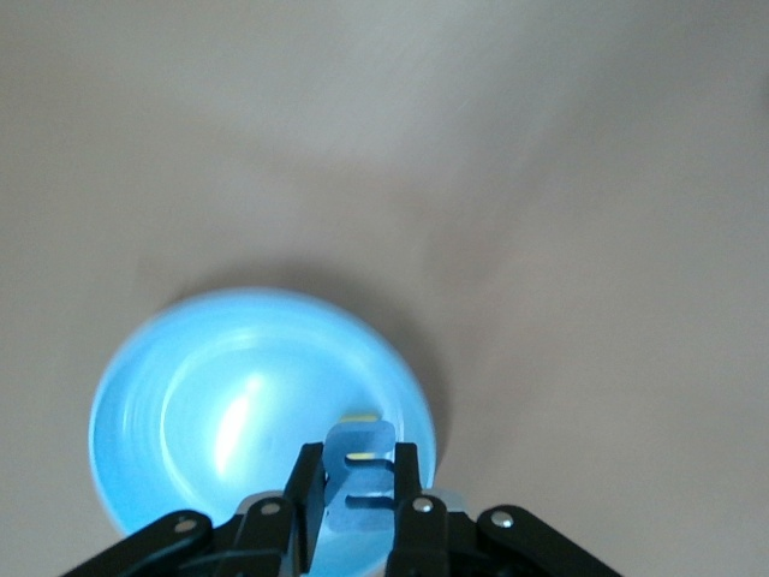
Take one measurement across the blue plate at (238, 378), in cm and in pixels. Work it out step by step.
True size: about 18.4 cm
Opposite edges: (88, 431), (410, 373)
Size in the image = sqrt((410 - 88)^2 + (431 - 373)^2) = 327 px
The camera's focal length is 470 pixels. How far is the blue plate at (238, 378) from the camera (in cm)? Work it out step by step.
Depth = focal length * true size / size in the image = 470 * 18.4 / 327 = 26.4 cm
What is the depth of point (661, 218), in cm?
25.7
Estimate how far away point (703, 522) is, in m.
0.306
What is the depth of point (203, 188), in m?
0.255
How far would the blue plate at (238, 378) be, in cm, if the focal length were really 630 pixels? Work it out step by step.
Depth = focal length * true size / size in the image = 630 * 18.4 / 327 = 35.4 cm
